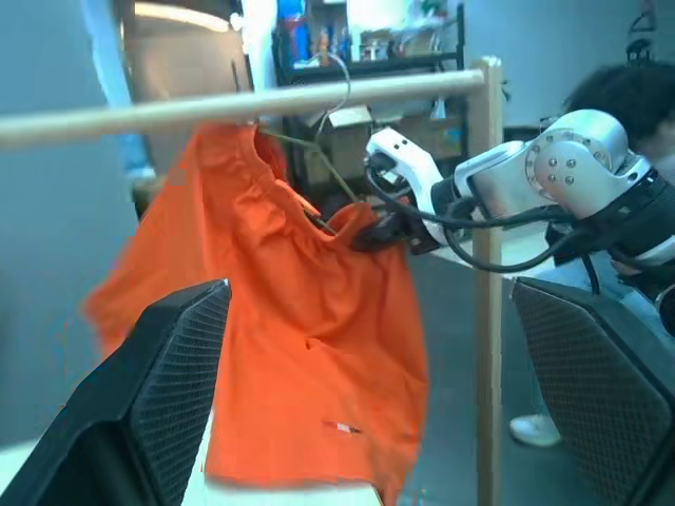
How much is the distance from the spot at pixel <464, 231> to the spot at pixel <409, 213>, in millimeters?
Around 60 millimeters.

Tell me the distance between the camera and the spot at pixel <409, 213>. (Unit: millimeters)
Around 357 millimeters.

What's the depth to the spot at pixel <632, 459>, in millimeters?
Around 64 millimeters.

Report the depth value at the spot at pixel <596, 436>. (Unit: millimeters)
Around 72 millimeters.

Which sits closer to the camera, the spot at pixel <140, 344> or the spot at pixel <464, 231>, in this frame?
The spot at pixel <140, 344>.

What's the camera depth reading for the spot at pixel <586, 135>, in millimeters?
Around 266 millimeters.

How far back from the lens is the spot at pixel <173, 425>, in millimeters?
Around 70 millimeters.

